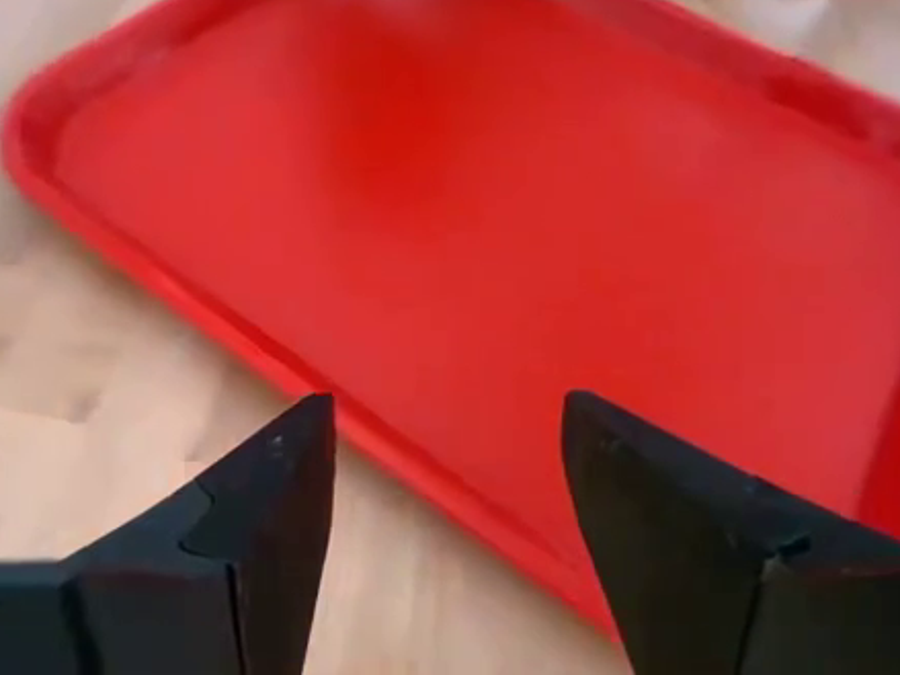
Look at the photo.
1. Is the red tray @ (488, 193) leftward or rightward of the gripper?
Right, as far as I can tell.
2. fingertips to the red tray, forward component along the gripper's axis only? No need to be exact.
It's 0.25m.
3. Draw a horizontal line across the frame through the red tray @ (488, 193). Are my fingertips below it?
Yes.
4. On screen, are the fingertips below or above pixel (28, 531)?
The fingertips appear above pixel (28, 531) in the picture.
